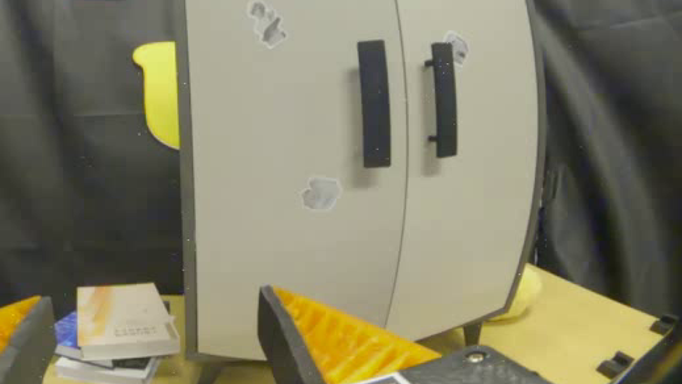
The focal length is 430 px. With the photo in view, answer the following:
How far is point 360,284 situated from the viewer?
561 mm

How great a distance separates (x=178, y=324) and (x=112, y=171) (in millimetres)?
514

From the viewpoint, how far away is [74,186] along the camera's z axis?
0.98m

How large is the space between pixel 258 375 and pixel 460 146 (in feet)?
1.77

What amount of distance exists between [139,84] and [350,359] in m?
1.12

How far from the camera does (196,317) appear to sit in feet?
1.83

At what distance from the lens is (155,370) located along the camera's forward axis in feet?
2.18

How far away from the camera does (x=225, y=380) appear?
67.8 centimetres

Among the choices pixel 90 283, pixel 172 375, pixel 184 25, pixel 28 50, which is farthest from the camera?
pixel 90 283

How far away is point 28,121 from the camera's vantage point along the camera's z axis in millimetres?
881

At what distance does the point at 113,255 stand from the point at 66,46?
710mm

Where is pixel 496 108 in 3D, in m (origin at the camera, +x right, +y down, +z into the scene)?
(0.224, -0.109, 0.554)

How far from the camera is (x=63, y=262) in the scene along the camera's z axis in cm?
100.2

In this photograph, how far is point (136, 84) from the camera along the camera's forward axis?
3.318 feet

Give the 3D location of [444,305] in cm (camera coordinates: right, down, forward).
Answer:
(17.2, 19.6, 61.1)

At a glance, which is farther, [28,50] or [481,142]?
[28,50]

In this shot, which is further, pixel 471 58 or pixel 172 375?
pixel 172 375

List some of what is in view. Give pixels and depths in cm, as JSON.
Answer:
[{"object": "tall grey shoe cabinet", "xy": [344, 96], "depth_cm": 49.3}]
